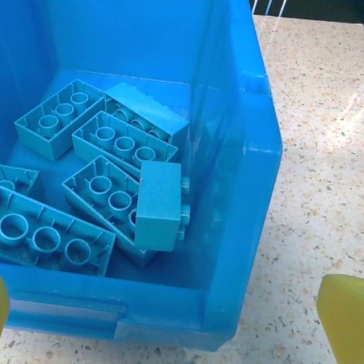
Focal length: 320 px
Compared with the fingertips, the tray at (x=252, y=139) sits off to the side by 1.0 inches right.
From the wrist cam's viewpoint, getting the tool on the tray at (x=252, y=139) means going up.
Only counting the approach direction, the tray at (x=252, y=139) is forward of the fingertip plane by 0.6 inches.
